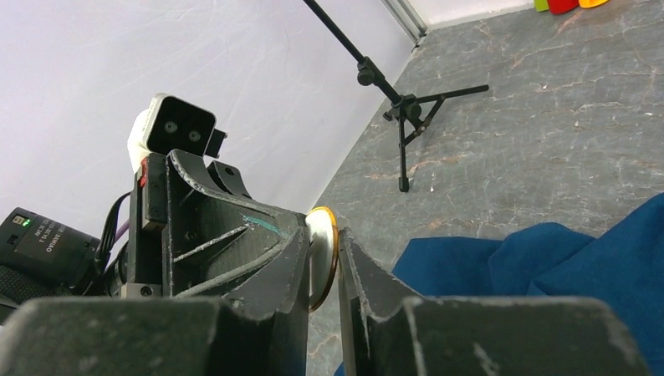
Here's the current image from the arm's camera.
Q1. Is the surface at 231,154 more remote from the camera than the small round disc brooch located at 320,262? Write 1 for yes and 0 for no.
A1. 1

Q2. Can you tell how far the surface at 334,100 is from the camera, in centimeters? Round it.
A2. Its depth is about 73 cm.

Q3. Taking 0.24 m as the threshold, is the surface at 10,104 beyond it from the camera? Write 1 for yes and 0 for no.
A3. 1

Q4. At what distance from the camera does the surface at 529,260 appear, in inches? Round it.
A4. Maybe 12 in.

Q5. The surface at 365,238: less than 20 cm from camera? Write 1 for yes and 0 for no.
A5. 0

